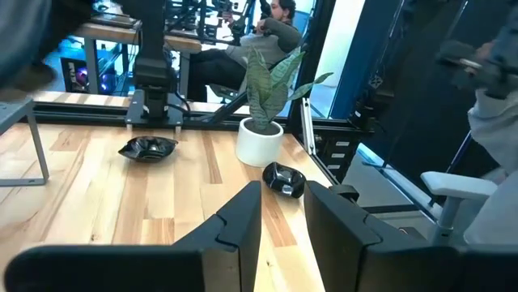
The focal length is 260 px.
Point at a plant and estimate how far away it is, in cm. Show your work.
Pixel: (267, 84)
Edges: (249, 51), (291, 100)
Size in pixels = √((291 − 249)² + (100 − 51)²) = 65 px
Actual size ≈ 12.3 cm
Depth = focal length × actual size ÷ size in pixels = 260 × 12.3 ÷ 65 = 49.2 cm
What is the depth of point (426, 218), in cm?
196.2
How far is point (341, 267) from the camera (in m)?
0.071
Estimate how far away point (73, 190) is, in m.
0.403
